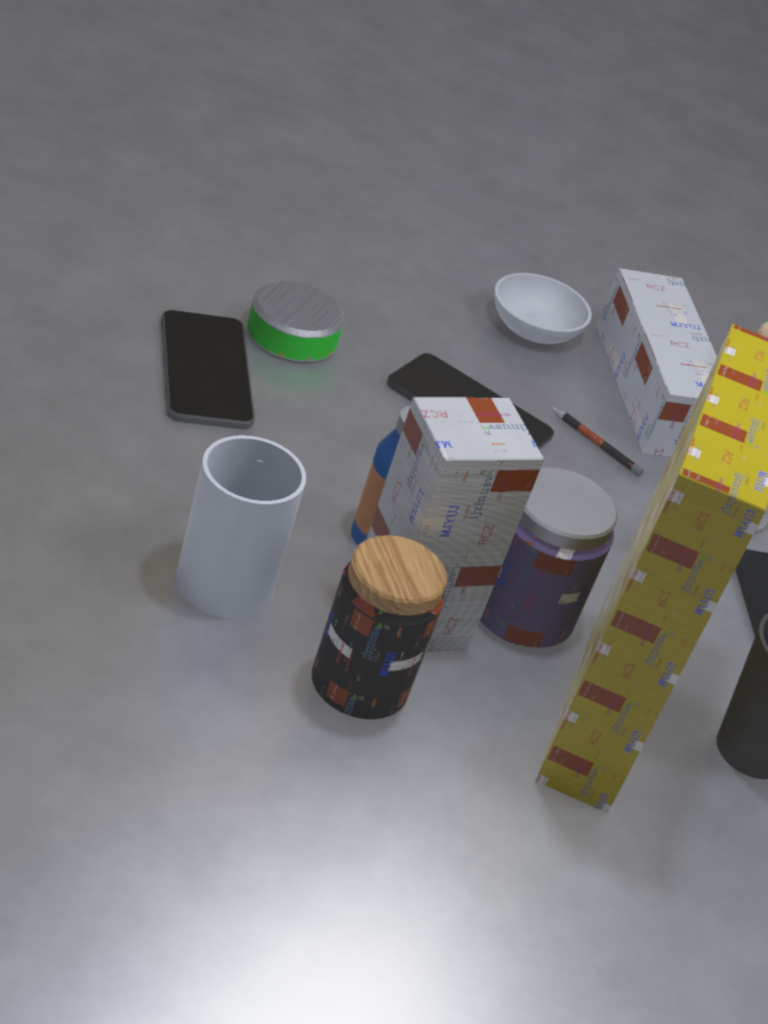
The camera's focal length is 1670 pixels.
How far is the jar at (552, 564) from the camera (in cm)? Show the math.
True size: about 13.8 cm
Edges: (520, 645), (587, 478)
Size in pixels = sqrt((587 - 520)^2 + (645 - 478)^2) = 180 px
Distance from the camera = focal length * true size / size in pixels = 1670 * 13.8 / 180 = 128.0 cm
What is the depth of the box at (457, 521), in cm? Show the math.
True size: about 10.0 cm
Edges: (381, 496), (511, 539)
Size in pixels = sqrt((511 - 381)^2 + (539 - 496)^2) = 137 px
Distance from the camera = focal length * true size / size in pixels = 1670 * 10.0 / 137 = 121.9 cm
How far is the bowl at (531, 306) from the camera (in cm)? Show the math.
True size: about 9.8 cm
Edges: (494, 294), (586, 324)
Size in pixels = sqrt((586 - 494)^2 + (324 - 294)^2) = 97 px
Distance from the camera = focal length * true size / size in pixels = 1670 * 9.8 / 97 = 168.7 cm
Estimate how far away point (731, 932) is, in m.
1.127
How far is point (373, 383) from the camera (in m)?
1.508
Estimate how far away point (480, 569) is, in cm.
121.3
